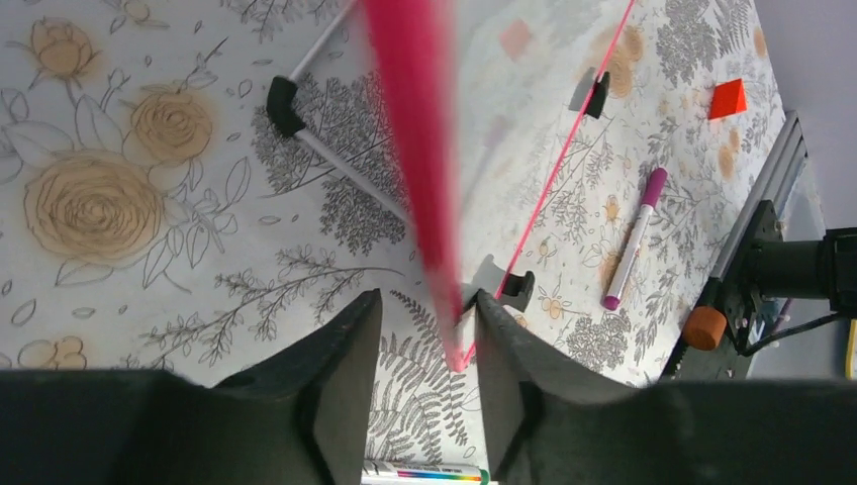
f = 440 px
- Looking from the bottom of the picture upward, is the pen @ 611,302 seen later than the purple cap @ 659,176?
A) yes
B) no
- B
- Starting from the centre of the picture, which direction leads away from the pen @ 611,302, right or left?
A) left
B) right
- A
